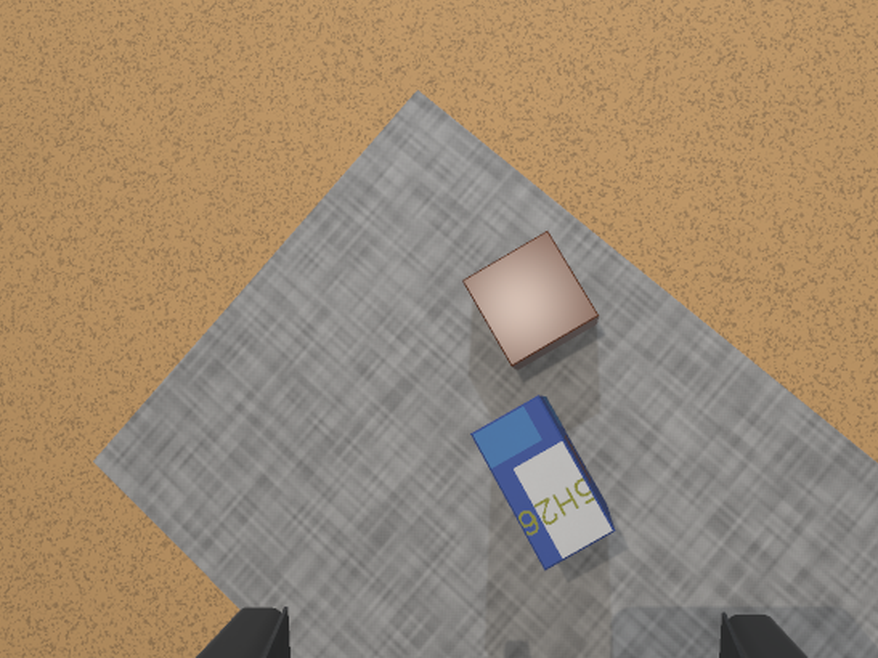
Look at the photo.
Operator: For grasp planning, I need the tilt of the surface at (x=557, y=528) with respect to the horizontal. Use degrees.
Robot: 0°
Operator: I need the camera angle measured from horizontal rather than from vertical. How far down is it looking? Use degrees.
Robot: 80°
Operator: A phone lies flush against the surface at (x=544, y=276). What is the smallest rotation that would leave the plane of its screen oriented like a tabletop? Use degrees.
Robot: 0°
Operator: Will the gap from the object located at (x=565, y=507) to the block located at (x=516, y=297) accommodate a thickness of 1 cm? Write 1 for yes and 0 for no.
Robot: 1
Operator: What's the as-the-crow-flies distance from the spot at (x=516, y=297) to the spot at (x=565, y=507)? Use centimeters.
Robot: 10 cm
